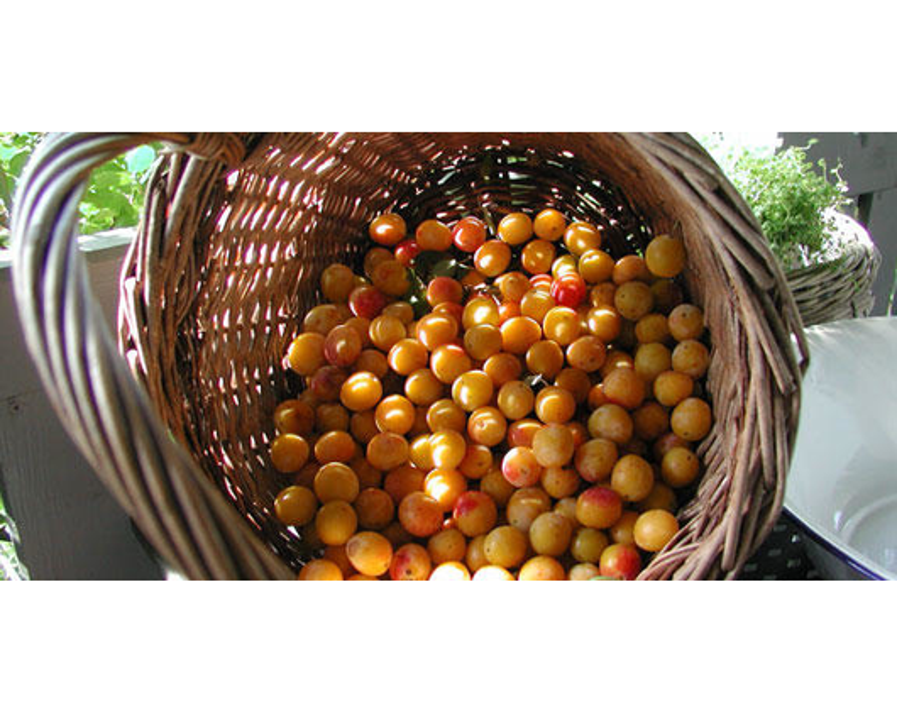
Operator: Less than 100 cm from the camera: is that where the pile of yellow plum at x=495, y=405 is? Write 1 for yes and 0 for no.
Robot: 1
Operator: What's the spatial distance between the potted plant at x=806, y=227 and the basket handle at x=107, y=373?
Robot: 64.0 cm
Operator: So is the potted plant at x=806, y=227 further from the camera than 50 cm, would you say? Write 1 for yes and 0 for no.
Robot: 1
